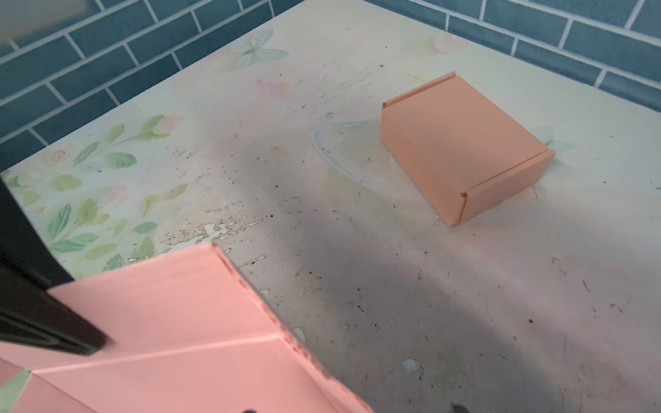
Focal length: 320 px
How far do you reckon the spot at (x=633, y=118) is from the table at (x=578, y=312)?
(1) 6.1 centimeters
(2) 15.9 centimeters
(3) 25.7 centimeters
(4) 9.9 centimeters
3
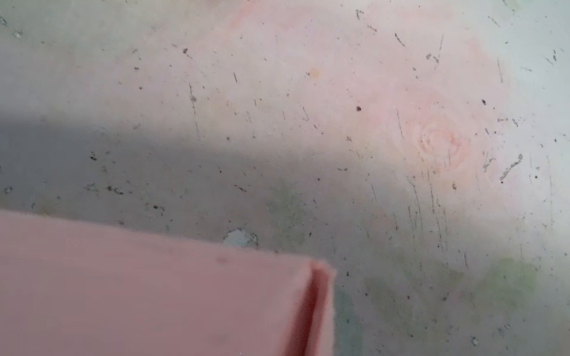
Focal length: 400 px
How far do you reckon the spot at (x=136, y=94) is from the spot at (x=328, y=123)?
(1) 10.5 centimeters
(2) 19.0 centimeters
1
